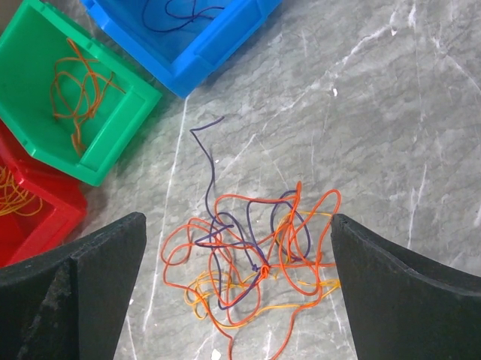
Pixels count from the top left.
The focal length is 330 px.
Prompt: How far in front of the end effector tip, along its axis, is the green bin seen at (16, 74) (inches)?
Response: About 9.9 in.

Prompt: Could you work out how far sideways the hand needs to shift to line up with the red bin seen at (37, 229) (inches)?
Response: Something like 8.4 in to the left.

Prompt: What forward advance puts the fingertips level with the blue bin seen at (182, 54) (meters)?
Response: Around 0.191 m to go.

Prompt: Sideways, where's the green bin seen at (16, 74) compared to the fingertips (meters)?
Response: Should be 0.265 m to the left.

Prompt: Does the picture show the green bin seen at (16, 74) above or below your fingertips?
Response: The green bin seen at (16, 74) appears above the fingertips in the picture.

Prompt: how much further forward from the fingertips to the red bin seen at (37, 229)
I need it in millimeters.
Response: Around 94 mm to go.

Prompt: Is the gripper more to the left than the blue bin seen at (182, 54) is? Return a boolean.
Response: False

